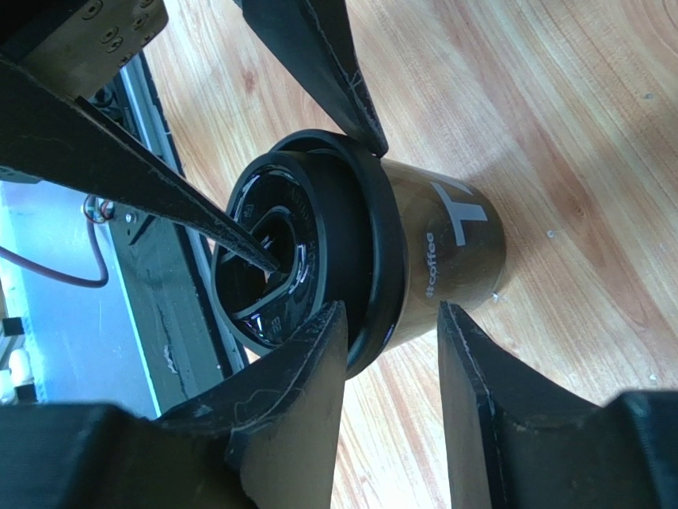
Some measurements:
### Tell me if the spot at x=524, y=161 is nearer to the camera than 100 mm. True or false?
False

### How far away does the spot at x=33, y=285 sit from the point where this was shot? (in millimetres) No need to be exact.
796 mm

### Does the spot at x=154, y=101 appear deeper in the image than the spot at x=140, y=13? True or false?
True

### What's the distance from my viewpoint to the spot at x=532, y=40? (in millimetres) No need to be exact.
215 mm

